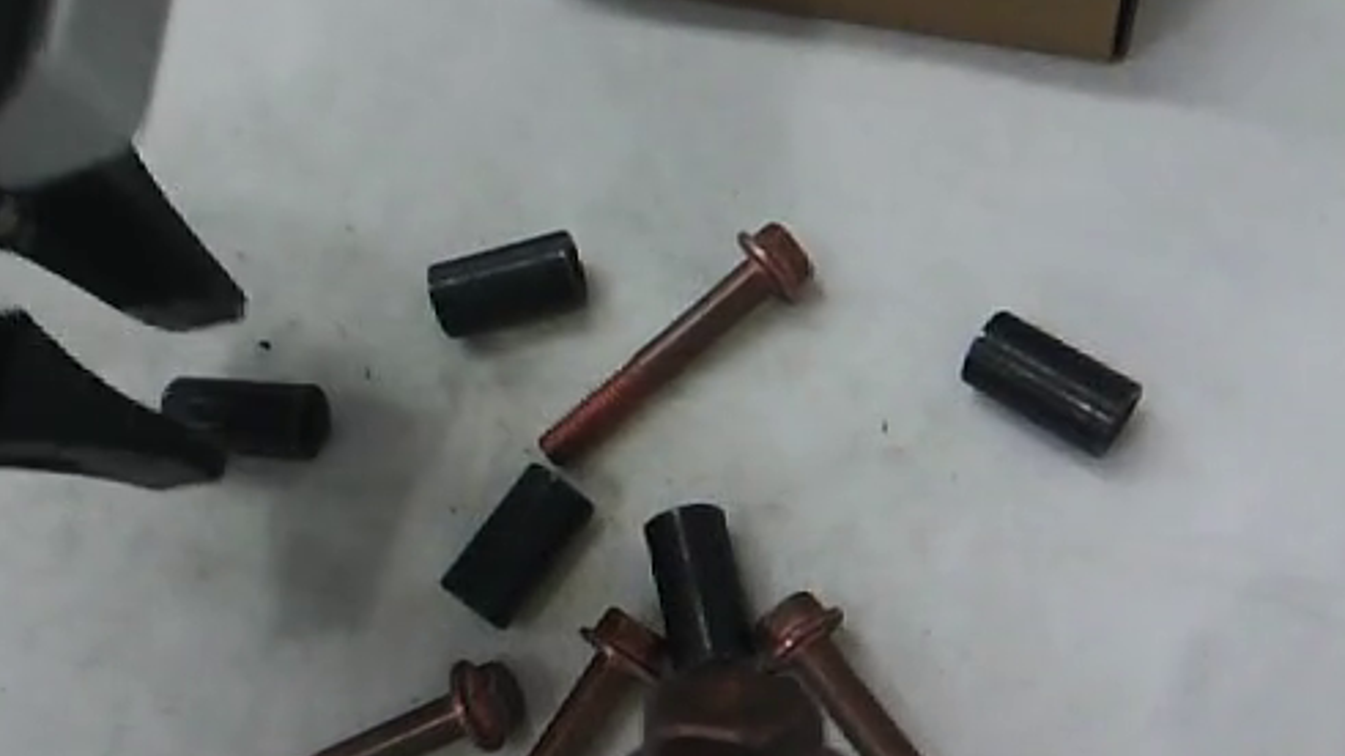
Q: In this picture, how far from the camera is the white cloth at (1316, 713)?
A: Close to 25.7 centimeters.
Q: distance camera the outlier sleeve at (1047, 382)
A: Close to 27.9 centimeters.
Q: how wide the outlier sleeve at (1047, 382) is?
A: I'd say 1.8 centimeters.
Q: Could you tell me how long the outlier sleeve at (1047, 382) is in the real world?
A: It comes to about 3.6 centimeters.
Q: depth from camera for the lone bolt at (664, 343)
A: The lone bolt at (664, 343) sits about 30.5 centimeters away.
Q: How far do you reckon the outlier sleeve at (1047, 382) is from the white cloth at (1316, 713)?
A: About 8.2 centimeters, straight-line.
